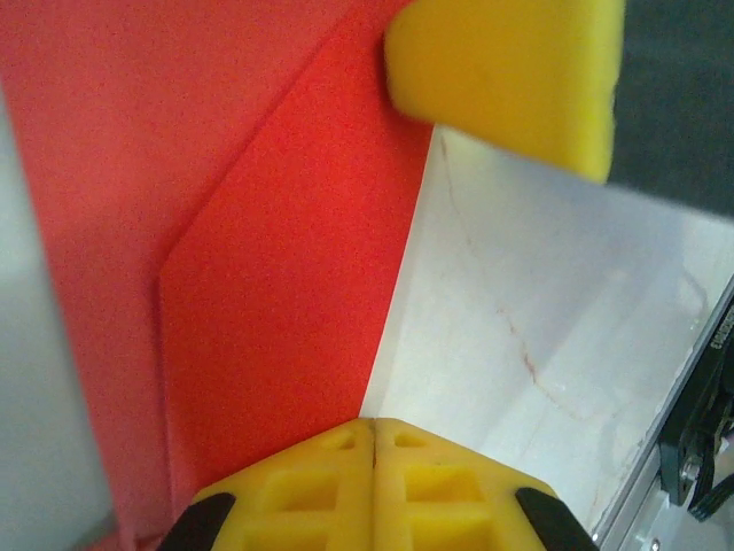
What's the depth to point (374, 335)?
(A) 1.9 in (B) 3.6 in
B
Compute the depth of point (522, 36) in camera coordinates.
(A) 1.6 in (B) 1.1 in (C) 2.3 in
C
From this vantage point, how far off is point (271, 150)?
(A) 0.7 in (B) 1.4 in (C) 2.7 in (D) 5.2 in
C
